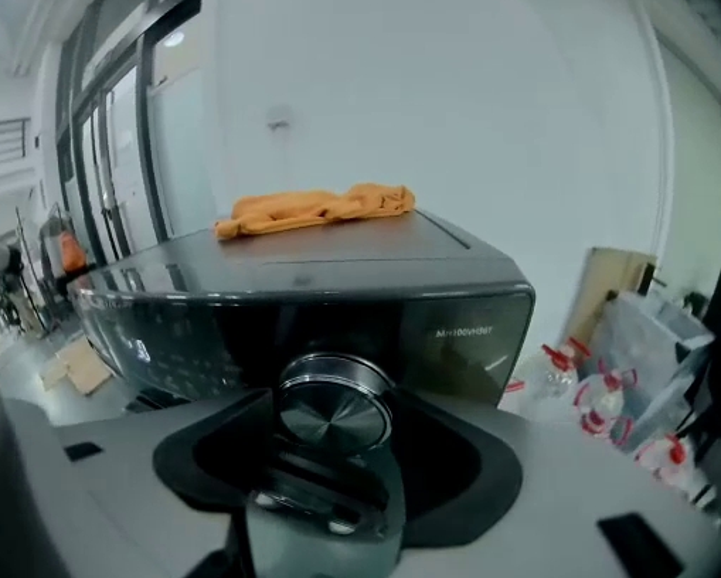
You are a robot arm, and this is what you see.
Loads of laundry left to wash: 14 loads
**distance camera point (361, 268)
No need to be exact.**
Around 13 centimetres

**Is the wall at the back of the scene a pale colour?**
Yes, the back wall is white or very pale.

**Work out how far point (407, 162) is from the dial seen at (335, 405). No need to be exact.**
Around 83 centimetres

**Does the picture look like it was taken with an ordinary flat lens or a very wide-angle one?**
It looks very wide-angle, since straight edges bend towards the sides of the picture.

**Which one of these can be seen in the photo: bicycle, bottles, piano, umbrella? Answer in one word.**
Bottles

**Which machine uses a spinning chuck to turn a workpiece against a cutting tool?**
A lathe

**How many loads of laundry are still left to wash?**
14 loads

